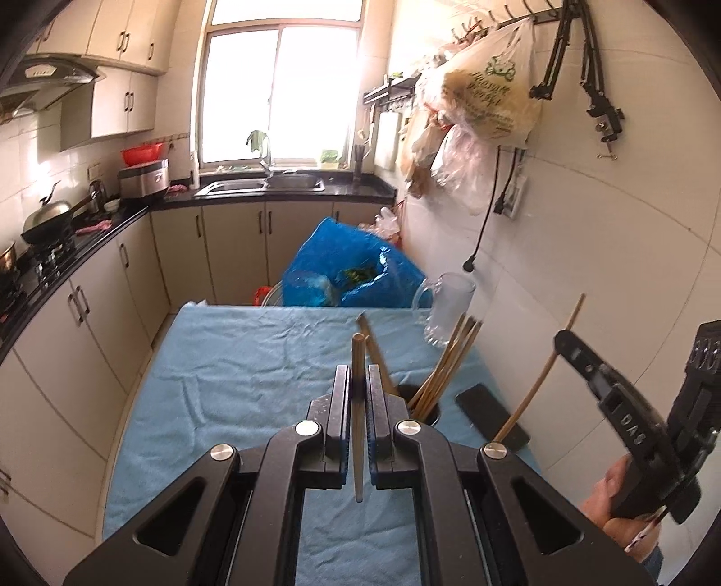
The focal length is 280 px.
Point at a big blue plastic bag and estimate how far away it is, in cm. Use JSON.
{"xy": [336, 247], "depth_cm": 86.8}
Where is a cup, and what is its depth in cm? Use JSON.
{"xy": [454, 290], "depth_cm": 52.6}
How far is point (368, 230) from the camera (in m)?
1.34
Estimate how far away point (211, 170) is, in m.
1.68
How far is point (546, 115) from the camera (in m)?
0.40
